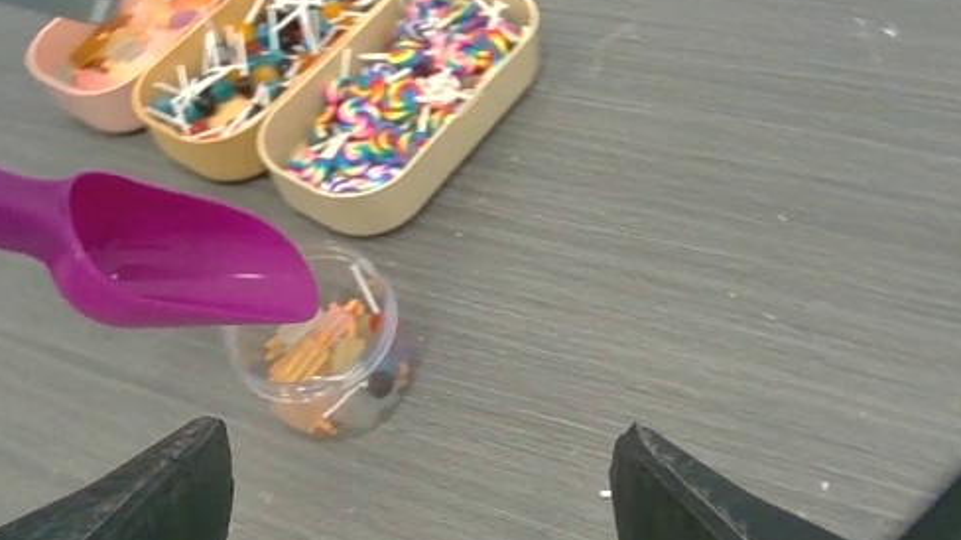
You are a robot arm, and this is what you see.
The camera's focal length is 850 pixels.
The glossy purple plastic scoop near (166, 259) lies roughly 22.9cm from the fingertips.
